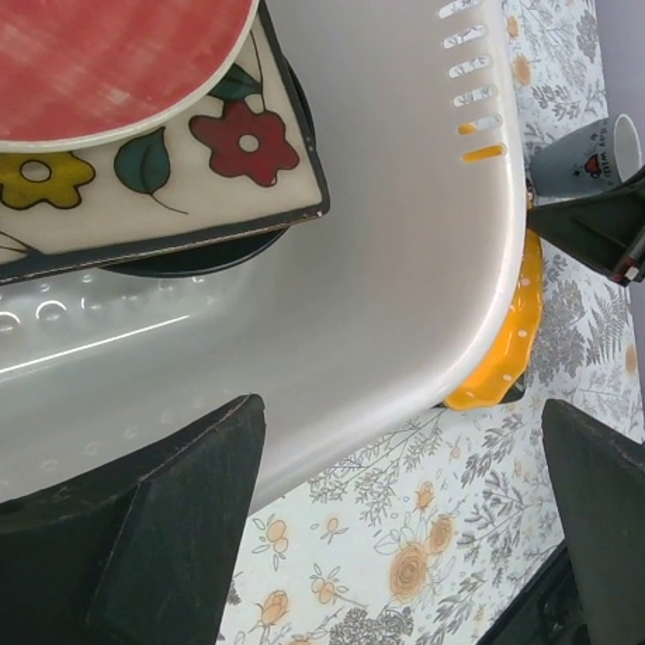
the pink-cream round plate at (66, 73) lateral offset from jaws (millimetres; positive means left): +113
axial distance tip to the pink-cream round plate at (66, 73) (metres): 0.10
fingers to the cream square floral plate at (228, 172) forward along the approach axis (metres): 0.12
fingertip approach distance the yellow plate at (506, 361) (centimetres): 18
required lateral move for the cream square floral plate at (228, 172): left
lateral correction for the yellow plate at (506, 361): right
